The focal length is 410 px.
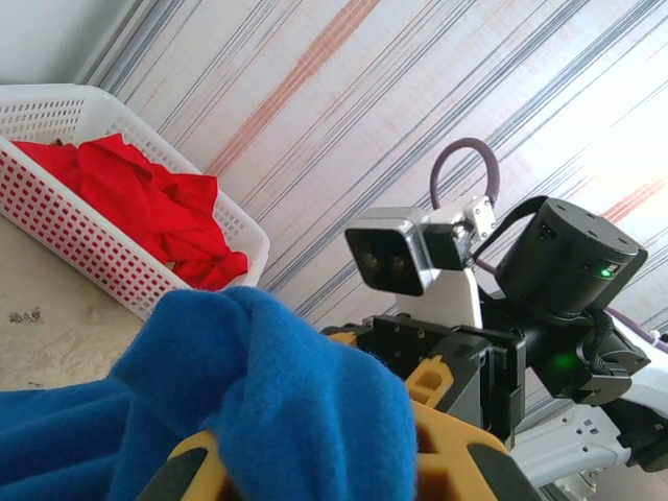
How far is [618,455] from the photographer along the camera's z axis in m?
0.430

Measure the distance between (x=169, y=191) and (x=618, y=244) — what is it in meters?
0.525

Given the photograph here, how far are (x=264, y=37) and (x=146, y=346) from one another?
2.208ft

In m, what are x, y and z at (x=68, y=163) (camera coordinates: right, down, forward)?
(-0.305, -0.098, 0.469)

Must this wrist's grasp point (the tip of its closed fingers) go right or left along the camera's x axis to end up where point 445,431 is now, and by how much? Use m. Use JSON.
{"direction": "right", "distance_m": 0.018}

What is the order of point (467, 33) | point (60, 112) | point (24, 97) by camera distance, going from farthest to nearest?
1. point (467, 33)
2. point (60, 112)
3. point (24, 97)

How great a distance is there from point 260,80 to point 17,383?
1.761ft

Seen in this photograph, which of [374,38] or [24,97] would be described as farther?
[374,38]

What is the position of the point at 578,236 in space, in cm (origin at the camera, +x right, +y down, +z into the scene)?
(13.8, -0.6, 22.3)

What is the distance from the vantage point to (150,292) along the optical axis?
458 mm

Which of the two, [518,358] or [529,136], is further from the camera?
[529,136]

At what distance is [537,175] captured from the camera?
2.176 feet

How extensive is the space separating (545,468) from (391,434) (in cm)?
48.4

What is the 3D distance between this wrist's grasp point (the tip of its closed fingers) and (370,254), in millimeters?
134

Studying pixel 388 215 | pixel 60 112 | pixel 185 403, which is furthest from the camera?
pixel 60 112

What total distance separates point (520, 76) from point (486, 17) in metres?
0.103

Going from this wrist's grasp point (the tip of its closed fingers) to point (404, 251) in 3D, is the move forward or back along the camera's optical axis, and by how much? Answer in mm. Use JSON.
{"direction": "forward", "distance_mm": 111}

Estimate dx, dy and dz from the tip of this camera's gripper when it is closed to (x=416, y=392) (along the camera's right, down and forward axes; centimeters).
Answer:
(3.5, 2.5, 7.3)

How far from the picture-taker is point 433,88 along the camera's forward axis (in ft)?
2.119

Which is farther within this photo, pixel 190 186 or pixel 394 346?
pixel 190 186

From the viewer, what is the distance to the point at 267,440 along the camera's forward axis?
6.3cm

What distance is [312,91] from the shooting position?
67.1 cm

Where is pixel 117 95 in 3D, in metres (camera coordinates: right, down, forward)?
(-0.376, -0.270, 0.713)

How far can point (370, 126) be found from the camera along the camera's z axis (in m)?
0.676

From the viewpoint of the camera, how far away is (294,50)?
0.656m

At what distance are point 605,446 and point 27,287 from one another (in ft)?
2.080

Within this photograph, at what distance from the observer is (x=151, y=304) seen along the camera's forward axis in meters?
0.471
